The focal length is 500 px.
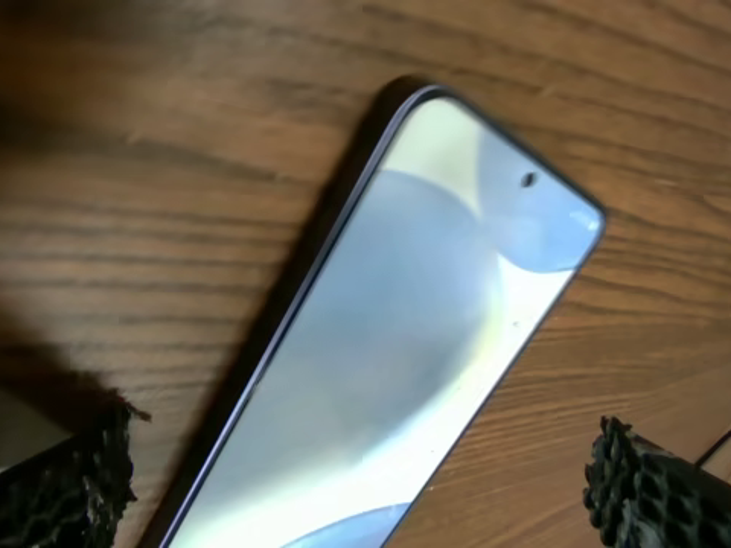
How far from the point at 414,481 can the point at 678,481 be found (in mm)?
84

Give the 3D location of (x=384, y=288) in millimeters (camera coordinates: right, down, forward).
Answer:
(4, 3, 103)

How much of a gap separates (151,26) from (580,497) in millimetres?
283

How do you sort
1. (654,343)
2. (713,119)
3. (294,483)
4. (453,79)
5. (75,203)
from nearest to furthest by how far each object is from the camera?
(75,203)
(453,79)
(294,483)
(713,119)
(654,343)

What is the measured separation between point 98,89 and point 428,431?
4.35 inches

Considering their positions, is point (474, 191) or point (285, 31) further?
point (474, 191)

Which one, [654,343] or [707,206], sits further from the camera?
[654,343]

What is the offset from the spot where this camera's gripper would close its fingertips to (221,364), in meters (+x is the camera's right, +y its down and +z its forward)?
(-0.028, -0.015, 0.005)

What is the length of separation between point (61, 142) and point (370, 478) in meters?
0.107

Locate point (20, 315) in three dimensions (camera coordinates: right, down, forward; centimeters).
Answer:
(-5.4, 0.7, 7.6)

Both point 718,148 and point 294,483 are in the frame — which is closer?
point 294,483

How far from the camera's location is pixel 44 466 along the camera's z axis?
0.074 m

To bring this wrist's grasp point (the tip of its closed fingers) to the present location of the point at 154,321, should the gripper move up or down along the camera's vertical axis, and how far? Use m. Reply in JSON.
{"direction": "up", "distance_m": 0.025}

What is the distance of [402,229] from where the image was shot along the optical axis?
98 millimetres

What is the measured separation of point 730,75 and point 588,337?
8.9 cm

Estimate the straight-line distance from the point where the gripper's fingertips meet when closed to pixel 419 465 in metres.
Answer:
0.053

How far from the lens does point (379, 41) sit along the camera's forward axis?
3.30 inches

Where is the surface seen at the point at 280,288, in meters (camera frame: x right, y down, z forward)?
(-0.017, 0.003, 0.098)

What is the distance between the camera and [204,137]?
3.05 inches

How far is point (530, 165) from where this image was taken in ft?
0.347

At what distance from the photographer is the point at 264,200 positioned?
87 millimetres

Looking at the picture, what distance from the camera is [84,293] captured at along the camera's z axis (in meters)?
0.080

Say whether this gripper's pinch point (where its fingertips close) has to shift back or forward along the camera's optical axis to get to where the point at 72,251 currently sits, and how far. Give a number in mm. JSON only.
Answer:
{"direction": "back", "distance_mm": 19}

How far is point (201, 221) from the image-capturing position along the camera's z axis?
84 mm

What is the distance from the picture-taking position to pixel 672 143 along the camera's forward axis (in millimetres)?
141

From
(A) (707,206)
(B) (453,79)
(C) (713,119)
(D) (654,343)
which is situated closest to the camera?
(B) (453,79)

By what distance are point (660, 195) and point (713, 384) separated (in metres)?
0.186
